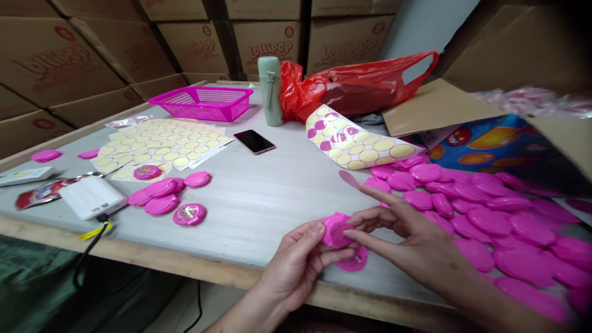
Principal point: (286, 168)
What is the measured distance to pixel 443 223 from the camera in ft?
0.854

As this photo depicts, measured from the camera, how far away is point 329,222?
19.3cm

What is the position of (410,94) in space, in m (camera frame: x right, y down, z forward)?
(0.377, -0.298, 0.443)

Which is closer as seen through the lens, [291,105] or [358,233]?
[358,233]

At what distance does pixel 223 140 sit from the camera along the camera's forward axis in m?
0.474

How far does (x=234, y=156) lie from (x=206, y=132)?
189 mm

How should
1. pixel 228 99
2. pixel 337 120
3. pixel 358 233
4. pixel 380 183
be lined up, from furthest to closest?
pixel 228 99 > pixel 337 120 > pixel 380 183 > pixel 358 233

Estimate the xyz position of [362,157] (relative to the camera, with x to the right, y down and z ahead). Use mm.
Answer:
(180, -32, 344)

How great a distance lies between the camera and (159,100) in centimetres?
58.5

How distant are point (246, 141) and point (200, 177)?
12.93 inches

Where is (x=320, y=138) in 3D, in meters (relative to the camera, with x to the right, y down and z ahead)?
(0.104, -0.120, 0.449)

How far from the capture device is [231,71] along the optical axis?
1.332 m

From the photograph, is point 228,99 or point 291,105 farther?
point 228,99

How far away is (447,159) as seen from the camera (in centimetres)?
36.3

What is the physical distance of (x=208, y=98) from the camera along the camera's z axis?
28.19 inches

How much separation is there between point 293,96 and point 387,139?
0.985 feet

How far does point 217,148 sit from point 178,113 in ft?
1.183

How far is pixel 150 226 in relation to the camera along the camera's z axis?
0.279 m

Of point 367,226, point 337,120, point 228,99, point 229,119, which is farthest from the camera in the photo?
point 228,99

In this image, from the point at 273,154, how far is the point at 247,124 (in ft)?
0.817

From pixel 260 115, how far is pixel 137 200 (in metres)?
0.547

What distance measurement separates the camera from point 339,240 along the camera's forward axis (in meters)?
0.189
